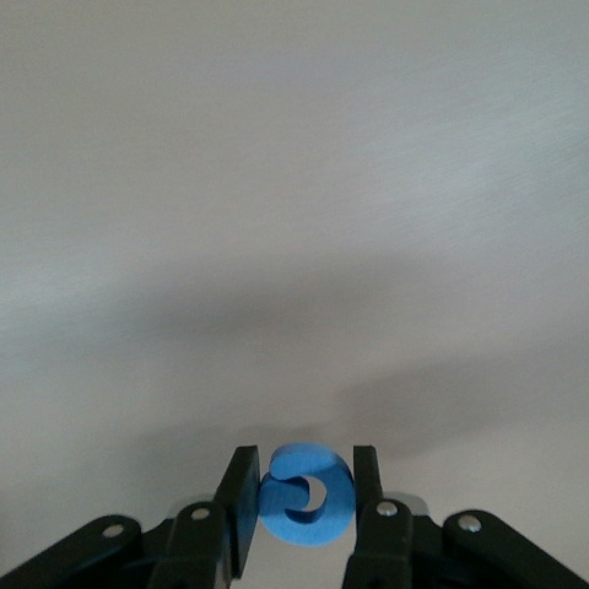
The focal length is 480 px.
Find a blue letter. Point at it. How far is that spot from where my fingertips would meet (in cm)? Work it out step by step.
Where the fingertips would meet: at (305, 469), depth ≈ 16.4 cm
Blue letter: at (307, 497), depth ≈ 14.7 cm
Ahead = object depth − fingertip depth = 14.7 − 16.4 = -1.7 cm
Right of the fingertips ≈ 0.2 cm
Down from the fingertips ≈ 0.3 cm
Straight-line distance = √(ahead² + right² + down²) = √((-1.7)² + 0.2² + 0.3²) = 1.7 cm
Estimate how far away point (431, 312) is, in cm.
19.1
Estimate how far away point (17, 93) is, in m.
0.190
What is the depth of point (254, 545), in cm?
20.5
